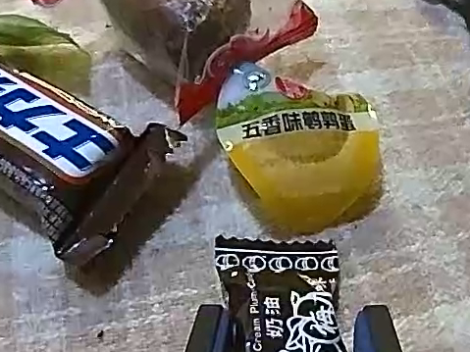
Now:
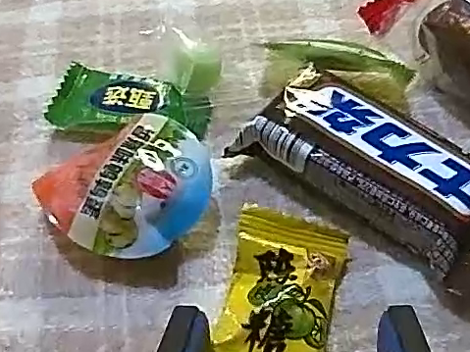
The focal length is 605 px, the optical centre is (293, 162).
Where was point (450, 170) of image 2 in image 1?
[70, 131]
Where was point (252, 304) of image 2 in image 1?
out of view
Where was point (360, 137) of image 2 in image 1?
out of view
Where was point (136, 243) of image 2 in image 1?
out of view
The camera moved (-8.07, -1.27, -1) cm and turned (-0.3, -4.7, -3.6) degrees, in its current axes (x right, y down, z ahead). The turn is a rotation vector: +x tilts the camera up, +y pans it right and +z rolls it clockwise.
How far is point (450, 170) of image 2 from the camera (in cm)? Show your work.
Match in image 1: (70, 131)
Lens distortion: too large to triangulate
Depth by eye ≈ 15.0 cm
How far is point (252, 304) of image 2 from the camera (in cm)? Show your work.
Match in image 1: out of view, so can't triangulate
Depth by eye ≈ 13.5 cm
